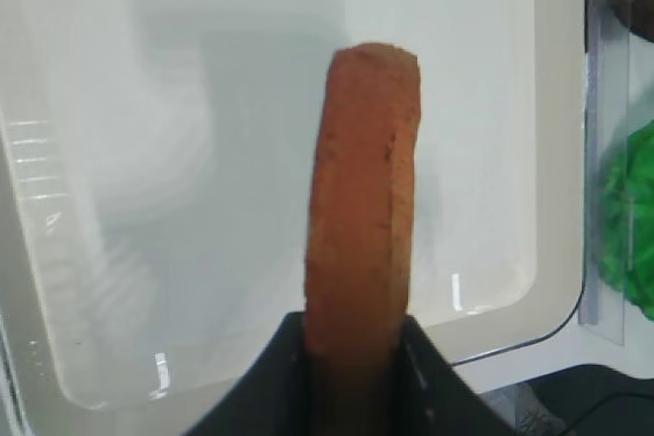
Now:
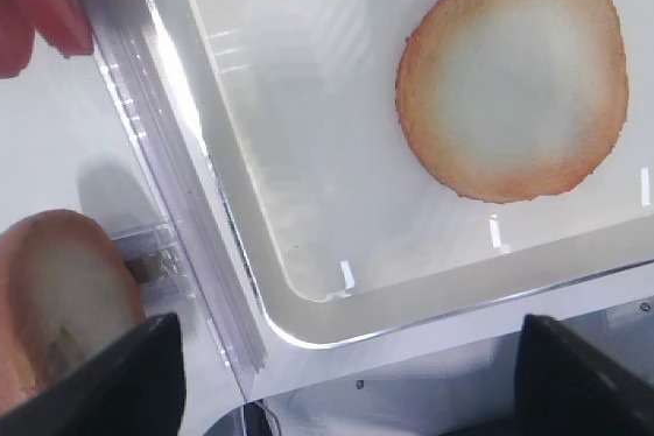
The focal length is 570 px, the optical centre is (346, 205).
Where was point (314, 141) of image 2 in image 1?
[115, 218]
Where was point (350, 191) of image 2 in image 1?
[154, 278]
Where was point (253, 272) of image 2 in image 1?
[14, 371]
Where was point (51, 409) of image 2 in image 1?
on the gripper
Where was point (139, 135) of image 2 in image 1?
out of view
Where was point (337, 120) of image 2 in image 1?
[146, 197]
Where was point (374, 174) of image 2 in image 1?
[184, 260]
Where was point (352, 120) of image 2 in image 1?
[163, 199]
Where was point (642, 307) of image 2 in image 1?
hidden
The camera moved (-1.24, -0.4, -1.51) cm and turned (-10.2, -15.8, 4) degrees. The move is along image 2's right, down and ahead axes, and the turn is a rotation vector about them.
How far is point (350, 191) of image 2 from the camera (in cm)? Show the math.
Same point in image 1: (154, 278)
Lens distortion: small
Corrected for the turn = (154, 278) rotated by (10.2, 15.8, -4) degrees = (321, 182)
Disparity in x = 321 - 350 = -29 px
Pixels from centre = 321 - 346 = -25 px
Depth = (focal length * move right - pixels from centre * move ahead) / disparity = (570 * (-1.24) - (-25) * (-1.51)) / (-29) = (-706.8 - 37.75) / (-29) = -744.55 / (-29) = 25.7 cm
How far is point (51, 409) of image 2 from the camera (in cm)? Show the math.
Same point in image 1: it moves with the camera, so can't triangulate
Depth by eye ~ 8.1 cm
